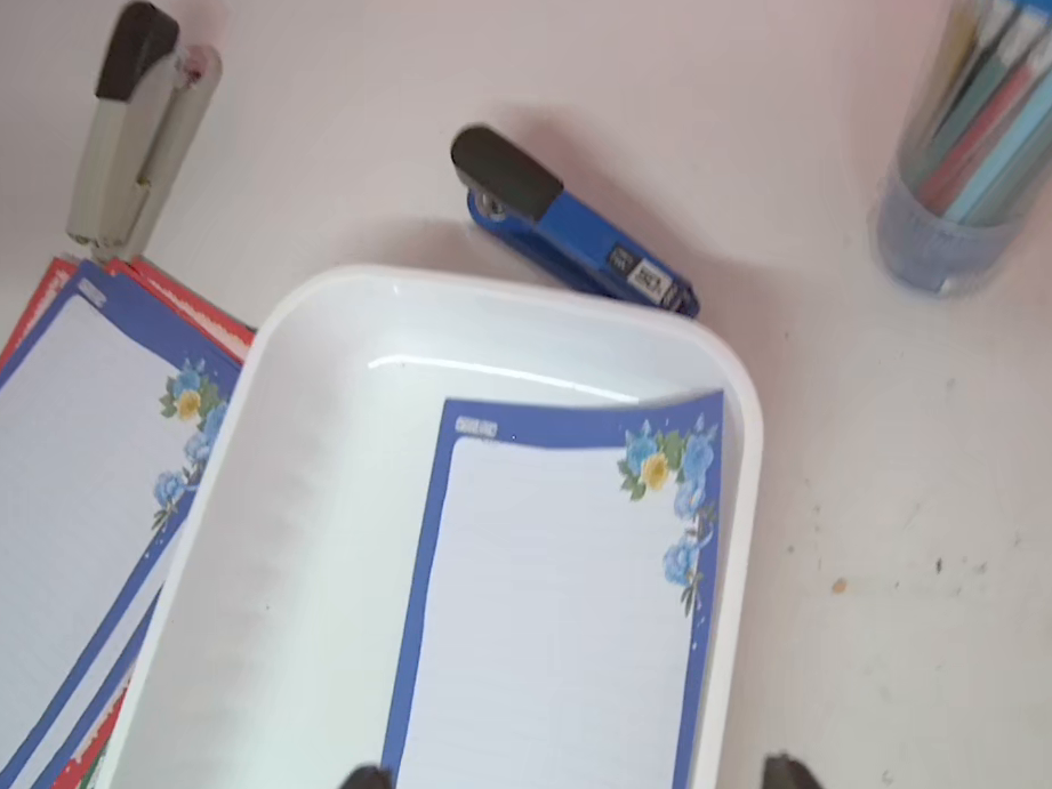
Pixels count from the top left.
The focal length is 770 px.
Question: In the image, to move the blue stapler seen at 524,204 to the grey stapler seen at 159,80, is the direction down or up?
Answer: Up

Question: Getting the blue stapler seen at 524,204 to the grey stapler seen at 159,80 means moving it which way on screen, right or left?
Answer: Left

